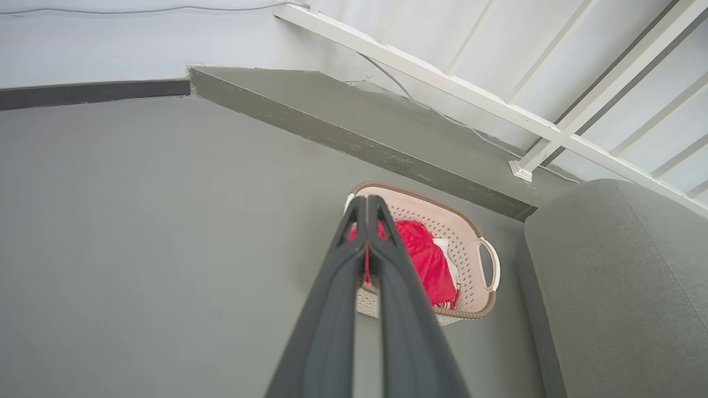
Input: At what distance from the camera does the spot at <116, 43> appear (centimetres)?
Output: About 55.5 cm
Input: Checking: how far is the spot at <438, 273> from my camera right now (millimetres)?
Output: About 531 mm
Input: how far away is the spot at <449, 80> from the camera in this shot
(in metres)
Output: About 0.733 m
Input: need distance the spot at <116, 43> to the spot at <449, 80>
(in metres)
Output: About 0.775 m
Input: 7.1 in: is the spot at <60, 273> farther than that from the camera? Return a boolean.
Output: True
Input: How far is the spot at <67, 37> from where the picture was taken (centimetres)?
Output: About 50.1 cm
